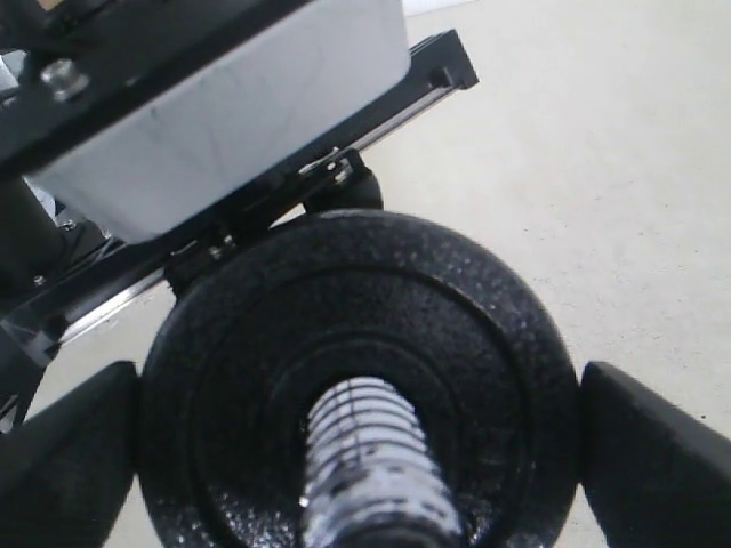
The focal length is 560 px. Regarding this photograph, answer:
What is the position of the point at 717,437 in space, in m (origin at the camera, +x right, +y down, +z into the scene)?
(0.054, 0.029, 0.087)

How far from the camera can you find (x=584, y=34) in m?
0.65

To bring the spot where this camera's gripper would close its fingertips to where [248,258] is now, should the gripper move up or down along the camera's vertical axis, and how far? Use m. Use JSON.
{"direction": "up", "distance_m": 0.030}

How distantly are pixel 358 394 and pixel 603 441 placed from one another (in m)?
0.05

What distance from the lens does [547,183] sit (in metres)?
0.46

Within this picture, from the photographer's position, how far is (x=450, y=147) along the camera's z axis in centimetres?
52.6

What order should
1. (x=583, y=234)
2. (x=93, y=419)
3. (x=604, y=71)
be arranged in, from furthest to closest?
(x=604, y=71) → (x=583, y=234) → (x=93, y=419)

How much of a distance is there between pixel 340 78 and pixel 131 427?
0.08 m

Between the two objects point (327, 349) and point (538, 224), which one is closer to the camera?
point (327, 349)

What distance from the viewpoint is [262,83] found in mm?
102

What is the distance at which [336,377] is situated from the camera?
98mm

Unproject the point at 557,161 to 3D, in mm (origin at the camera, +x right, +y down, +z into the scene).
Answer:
(163, -75, 475)

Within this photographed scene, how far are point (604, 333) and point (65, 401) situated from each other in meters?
0.31

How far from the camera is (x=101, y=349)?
417 millimetres

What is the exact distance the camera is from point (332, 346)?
3.86 inches

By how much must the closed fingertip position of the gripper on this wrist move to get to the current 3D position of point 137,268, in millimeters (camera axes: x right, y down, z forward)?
(-71, -26, 59)

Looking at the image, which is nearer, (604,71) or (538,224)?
(538,224)

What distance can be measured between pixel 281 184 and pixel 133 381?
3.37 inches

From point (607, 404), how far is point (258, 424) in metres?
0.06

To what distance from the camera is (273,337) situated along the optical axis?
98 millimetres

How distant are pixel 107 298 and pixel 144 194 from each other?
0.09 m

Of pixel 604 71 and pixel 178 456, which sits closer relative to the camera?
pixel 178 456

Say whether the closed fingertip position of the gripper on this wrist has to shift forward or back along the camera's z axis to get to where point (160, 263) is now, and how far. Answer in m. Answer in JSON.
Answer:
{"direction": "forward", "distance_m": 0.060}

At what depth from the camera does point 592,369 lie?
4.41 inches

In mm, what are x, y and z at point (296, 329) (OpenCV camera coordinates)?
(-12, 14, 98)

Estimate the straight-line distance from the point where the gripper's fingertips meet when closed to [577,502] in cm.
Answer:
19.5

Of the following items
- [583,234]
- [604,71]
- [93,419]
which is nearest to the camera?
[93,419]
